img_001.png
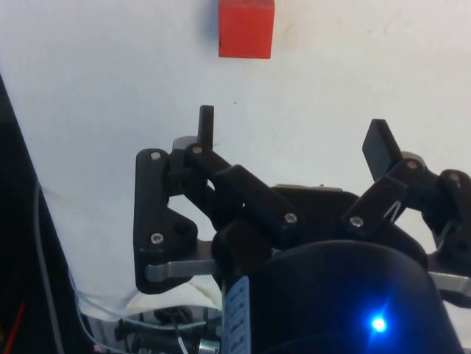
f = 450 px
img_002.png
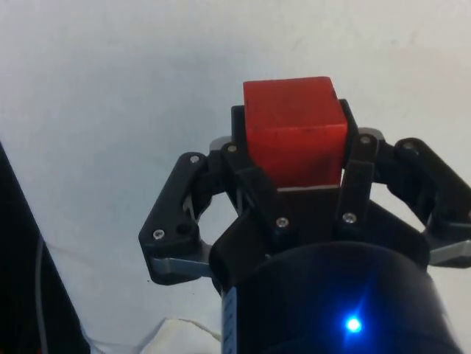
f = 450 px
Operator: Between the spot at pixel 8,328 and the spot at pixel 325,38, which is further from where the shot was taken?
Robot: spot at pixel 8,328
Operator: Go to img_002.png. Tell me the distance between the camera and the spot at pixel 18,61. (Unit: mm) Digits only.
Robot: 418
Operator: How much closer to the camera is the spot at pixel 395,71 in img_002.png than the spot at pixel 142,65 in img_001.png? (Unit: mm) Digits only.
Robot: 77
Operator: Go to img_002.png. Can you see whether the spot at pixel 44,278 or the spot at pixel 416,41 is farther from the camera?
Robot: spot at pixel 44,278
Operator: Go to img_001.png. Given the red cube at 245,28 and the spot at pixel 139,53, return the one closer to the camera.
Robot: red cube at 245,28
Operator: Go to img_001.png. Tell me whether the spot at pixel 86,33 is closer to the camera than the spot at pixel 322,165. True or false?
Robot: true
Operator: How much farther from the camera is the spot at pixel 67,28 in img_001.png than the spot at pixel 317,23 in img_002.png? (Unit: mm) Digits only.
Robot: 73
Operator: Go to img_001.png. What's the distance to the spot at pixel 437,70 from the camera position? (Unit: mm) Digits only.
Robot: 490
